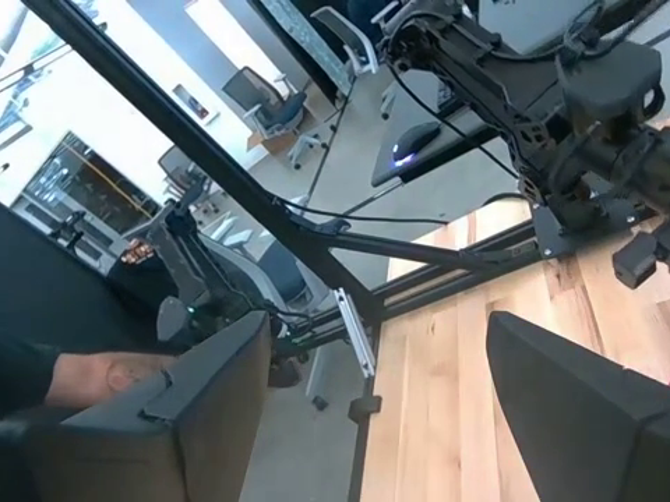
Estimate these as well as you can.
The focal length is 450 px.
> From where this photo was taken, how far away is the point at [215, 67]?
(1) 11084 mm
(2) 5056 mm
2
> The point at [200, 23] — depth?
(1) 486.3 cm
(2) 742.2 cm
1
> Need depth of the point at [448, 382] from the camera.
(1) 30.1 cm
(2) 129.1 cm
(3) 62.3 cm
3
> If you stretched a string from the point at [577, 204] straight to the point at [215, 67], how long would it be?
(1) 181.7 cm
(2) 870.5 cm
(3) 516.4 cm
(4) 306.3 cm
3
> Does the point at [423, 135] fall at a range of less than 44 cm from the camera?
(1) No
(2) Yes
1
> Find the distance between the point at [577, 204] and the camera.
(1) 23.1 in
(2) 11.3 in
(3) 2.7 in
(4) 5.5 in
1
